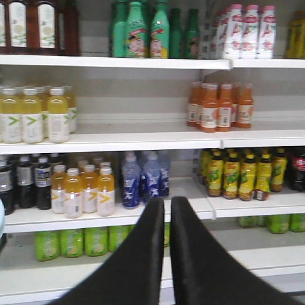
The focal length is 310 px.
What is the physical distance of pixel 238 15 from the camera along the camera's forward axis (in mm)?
1146

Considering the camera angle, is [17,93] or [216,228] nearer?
[17,93]

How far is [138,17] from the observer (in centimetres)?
106.4

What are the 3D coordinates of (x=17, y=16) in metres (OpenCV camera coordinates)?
(-0.426, -0.430, 1.006)

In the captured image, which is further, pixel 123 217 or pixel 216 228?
pixel 216 228

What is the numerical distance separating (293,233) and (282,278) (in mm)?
293

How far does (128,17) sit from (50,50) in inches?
11.31

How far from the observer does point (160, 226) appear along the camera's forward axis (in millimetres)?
95

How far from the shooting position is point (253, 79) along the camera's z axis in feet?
4.64

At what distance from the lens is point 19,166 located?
122.9 centimetres

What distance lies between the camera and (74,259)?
137.3 centimetres

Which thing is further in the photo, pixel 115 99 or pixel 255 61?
pixel 115 99

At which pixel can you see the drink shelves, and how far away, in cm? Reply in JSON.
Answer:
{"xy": [102, 137], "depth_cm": 121.9}

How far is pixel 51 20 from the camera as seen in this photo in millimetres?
1023

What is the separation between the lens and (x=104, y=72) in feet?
4.33

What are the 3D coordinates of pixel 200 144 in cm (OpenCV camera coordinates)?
(17.9, -3.0, 118.9)

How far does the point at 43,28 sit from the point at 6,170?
54.0 cm

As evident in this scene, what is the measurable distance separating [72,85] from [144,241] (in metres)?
1.31
